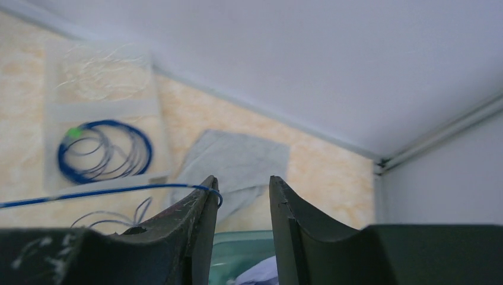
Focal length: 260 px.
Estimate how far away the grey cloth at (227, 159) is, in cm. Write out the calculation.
Physical size ≈ 15.7 cm
Opposite edges: (202, 133), (261, 193)
Size in pixels = √((261 - 202)² + (193 - 133)²) = 84 px
Depth = focal length · physical size / size in pixels = 260 · 15.7 / 84 = 48.6 cm
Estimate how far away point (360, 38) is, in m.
0.43
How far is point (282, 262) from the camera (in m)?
0.10
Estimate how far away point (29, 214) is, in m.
0.37
